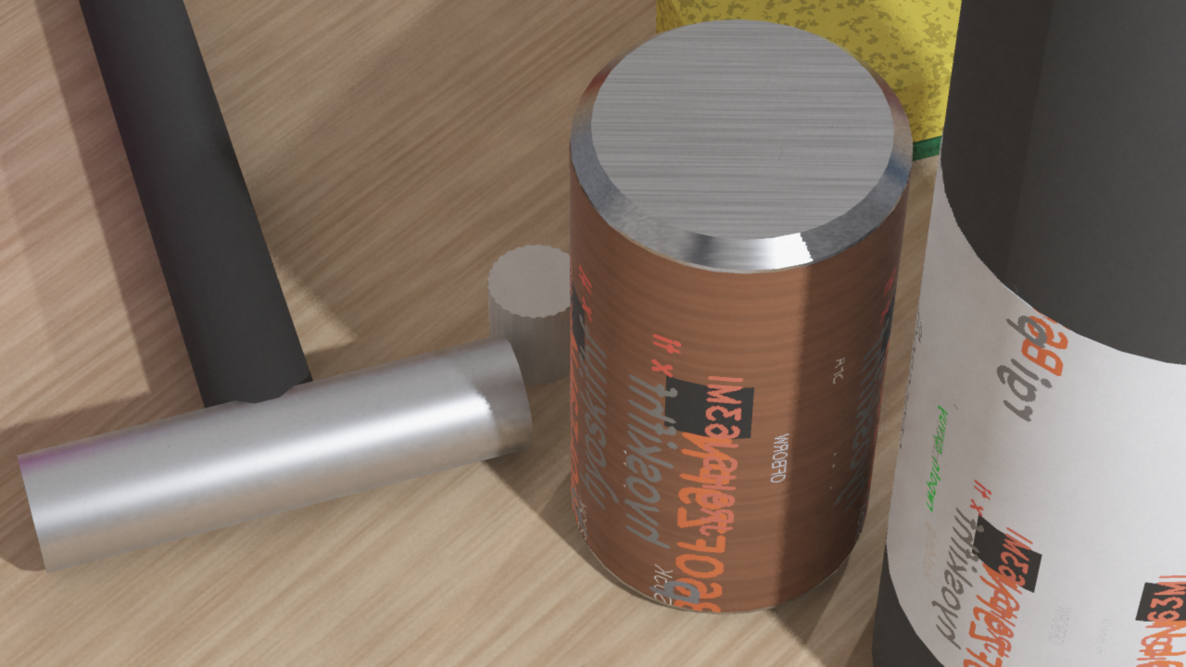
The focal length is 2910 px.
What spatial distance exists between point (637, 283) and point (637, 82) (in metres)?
0.041

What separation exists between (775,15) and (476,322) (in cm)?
10.6

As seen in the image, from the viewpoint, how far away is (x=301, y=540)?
645 mm

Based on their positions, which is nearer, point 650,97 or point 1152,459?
point 1152,459

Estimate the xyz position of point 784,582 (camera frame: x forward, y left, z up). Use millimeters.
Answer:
(623, -41, -53)

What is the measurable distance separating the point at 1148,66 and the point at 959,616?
0.161 meters

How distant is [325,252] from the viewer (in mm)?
699

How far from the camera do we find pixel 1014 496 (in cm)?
52.3

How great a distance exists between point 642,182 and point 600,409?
0.064 m

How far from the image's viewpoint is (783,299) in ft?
1.797

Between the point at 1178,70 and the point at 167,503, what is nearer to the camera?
the point at 1178,70

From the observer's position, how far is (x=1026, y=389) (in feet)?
1.644

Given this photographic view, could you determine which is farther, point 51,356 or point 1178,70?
point 51,356

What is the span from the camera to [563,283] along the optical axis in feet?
2.168

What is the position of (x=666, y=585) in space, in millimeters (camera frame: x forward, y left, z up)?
(624, -16, -54)

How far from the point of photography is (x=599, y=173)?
0.551 meters

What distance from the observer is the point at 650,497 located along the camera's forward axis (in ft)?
1.976
